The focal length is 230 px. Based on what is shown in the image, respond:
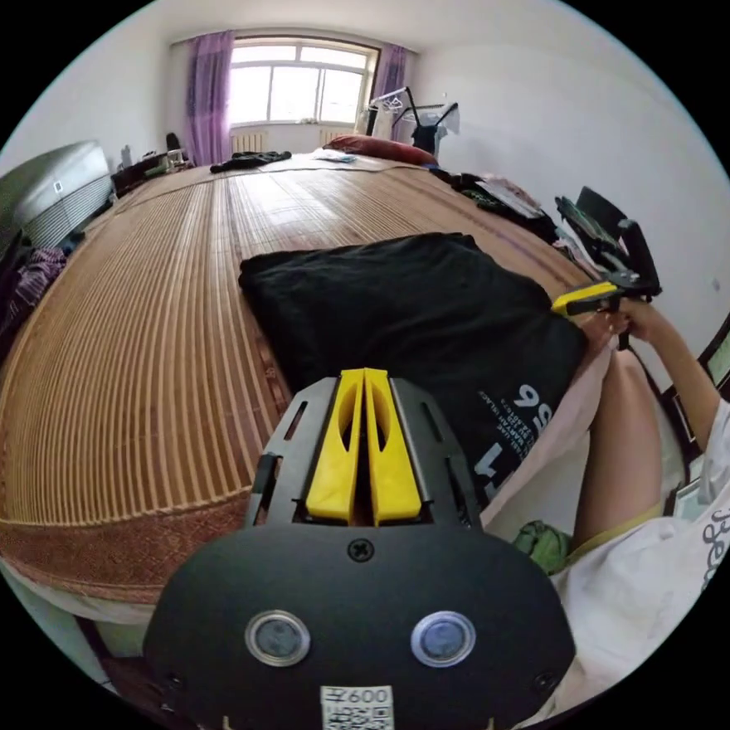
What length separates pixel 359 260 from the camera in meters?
0.508

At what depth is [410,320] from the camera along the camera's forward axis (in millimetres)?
434

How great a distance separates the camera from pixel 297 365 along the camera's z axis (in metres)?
0.351

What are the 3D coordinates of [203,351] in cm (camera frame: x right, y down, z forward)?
(-29.3, -2.8, 36.7)

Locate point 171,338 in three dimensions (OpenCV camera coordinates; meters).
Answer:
(-0.384, -0.056, 0.369)

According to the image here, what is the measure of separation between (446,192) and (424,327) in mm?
1564

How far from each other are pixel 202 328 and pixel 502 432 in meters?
0.585

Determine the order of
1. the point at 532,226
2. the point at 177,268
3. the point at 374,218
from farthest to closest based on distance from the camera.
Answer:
the point at 532,226 → the point at 374,218 → the point at 177,268

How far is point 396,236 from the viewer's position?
75.4 centimetres

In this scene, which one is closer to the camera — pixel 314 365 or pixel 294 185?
pixel 314 365

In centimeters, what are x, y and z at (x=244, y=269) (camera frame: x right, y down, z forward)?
(-26.9, -21.8, 46.2)

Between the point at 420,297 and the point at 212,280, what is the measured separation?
19.69 inches

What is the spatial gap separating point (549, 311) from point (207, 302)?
0.965 meters

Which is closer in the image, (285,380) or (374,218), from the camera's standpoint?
(285,380)

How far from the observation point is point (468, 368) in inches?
15.91

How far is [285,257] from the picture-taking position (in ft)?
1.600

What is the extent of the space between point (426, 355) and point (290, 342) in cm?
23.0

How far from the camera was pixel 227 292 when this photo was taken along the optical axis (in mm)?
470

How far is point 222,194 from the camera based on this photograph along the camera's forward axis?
95.9 cm

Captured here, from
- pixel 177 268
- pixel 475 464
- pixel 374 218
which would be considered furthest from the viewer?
pixel 374 218

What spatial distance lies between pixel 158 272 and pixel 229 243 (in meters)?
0.238

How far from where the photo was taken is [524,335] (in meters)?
0.506
